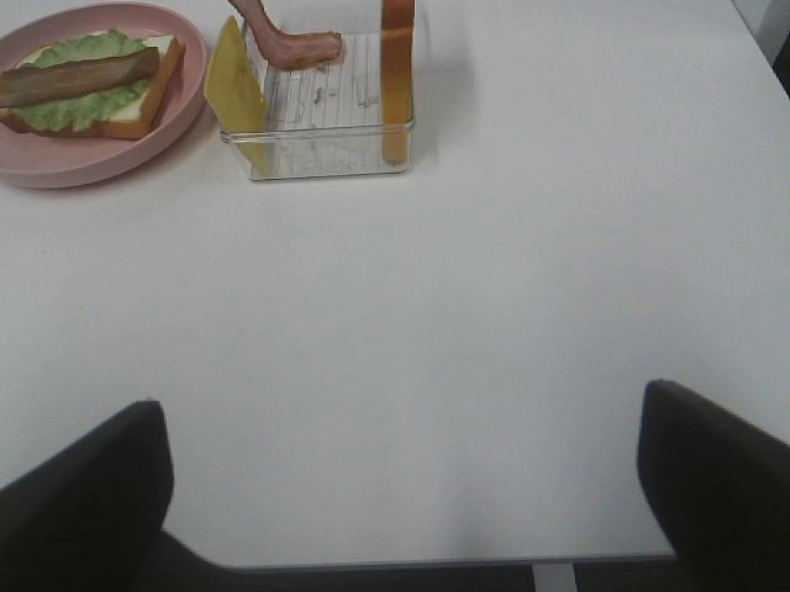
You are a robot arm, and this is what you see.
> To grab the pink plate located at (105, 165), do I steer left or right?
left
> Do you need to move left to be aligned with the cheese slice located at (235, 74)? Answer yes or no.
yes
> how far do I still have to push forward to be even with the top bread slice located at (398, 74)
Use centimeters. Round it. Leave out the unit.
30
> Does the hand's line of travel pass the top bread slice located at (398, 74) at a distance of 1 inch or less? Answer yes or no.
no
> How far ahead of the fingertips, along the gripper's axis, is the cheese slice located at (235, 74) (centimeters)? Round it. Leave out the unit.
35
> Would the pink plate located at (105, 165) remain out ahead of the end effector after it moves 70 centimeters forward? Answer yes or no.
no
